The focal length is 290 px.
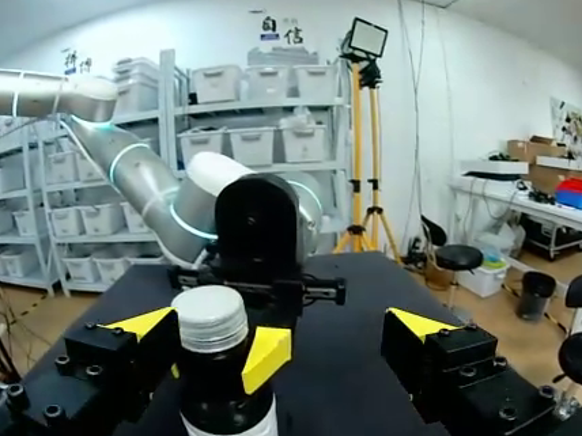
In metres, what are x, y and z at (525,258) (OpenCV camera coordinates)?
(2.366, 0.418, 2.150)

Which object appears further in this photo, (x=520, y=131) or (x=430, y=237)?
(x=520, y=131)

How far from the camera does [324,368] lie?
1.088 feet

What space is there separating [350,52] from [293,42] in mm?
843

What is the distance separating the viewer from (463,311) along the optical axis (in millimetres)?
1613

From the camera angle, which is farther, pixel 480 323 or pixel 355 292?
pixel 480 323

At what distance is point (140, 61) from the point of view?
147.1cm

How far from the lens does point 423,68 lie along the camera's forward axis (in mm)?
2133

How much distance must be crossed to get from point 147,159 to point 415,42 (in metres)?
2.60

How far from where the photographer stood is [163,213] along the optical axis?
396mm

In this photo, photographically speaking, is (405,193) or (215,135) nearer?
(215,135)

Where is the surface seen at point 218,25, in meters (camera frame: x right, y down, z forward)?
(-0.592, -1.595, 1.925)

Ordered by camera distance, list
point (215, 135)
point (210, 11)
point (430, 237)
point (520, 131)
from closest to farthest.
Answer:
1. point (430, 237)
2. point (215, 135)
3. point (210, 11)
4. point (520, 131)

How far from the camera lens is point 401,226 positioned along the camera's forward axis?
96.29 inches

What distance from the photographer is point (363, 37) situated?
1362mm

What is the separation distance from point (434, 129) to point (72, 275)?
3272mm

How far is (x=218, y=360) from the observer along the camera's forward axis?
126 mm

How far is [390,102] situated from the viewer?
218.3 cm

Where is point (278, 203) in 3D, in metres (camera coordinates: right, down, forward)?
(-0.010, -0.011, 0.213)

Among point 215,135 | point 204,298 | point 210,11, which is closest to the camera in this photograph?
point 204,298

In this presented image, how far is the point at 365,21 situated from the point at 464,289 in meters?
1.99

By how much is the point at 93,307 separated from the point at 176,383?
0.935 feet

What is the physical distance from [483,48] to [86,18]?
157.74 inches
